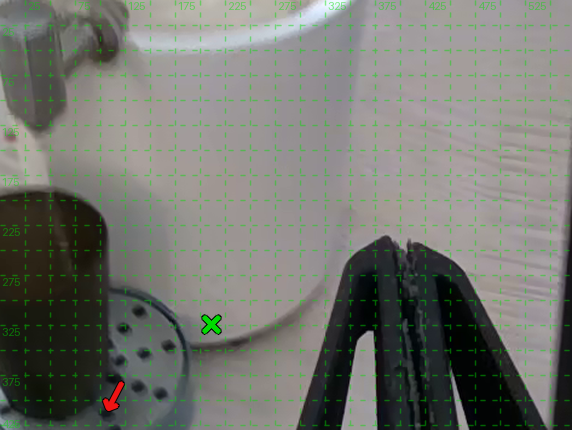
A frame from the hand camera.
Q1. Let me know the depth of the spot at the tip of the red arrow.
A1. approx. 0.442 m

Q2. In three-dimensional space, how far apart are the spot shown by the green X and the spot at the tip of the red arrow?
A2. approx. 0.093 m

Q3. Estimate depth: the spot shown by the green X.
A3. approx. 0.508 m

